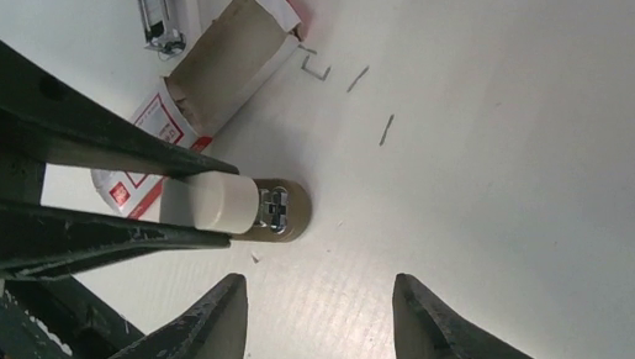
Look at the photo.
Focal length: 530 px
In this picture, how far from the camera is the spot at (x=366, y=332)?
Roughly 20.6 cm.

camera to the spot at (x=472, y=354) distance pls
Looks like 8.6 cm.

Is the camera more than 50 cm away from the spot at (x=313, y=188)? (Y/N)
N

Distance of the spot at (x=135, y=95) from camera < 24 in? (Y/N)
Y

